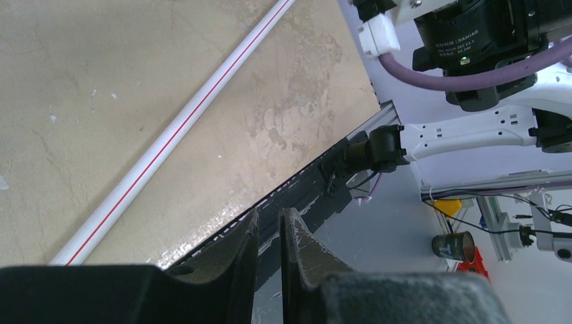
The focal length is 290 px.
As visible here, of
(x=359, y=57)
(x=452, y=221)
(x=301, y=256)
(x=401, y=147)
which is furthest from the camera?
(x=452, y=221)

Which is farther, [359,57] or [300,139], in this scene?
[359,57]

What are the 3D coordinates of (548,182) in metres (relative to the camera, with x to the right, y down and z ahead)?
(0.596, 0.041, 0.663)

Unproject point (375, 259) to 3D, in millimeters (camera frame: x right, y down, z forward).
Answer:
(196, 218, 665)

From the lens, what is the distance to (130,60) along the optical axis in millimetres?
389

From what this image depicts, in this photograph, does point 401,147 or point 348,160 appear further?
point 348,160

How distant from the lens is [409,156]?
1.747ft

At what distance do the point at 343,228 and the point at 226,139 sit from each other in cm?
31.2

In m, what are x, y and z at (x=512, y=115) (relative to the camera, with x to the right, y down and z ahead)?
(0.342, -0.077, 0.441)

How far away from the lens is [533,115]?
42.5 centimetres

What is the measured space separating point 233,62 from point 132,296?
0.504 m

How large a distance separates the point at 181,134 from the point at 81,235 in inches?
6.80

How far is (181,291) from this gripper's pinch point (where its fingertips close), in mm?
107

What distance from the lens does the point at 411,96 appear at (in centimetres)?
80.3

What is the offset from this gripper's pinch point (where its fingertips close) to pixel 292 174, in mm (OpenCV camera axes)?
(12, -7, 405)

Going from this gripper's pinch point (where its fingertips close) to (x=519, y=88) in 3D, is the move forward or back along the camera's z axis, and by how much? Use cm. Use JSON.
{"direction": "forward", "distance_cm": 12.4}

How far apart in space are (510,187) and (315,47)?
22.99 inches

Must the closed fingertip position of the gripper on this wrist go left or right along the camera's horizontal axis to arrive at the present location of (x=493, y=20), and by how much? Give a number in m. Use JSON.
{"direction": "right", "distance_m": 0.158}

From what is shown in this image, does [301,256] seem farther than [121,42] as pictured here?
No

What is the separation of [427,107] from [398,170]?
0.188 metres

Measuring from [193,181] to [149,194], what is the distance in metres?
0.064

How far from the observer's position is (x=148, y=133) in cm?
39.0

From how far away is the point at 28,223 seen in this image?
0.297 meters

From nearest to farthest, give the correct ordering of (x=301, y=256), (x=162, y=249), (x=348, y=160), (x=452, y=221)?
(x=301, y=256) < (x=162, y=249) < (x=348, y=160) < (x=452, y=221)

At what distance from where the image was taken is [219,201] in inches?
17.48

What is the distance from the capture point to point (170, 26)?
1.431 feet

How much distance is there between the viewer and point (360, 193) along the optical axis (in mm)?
668
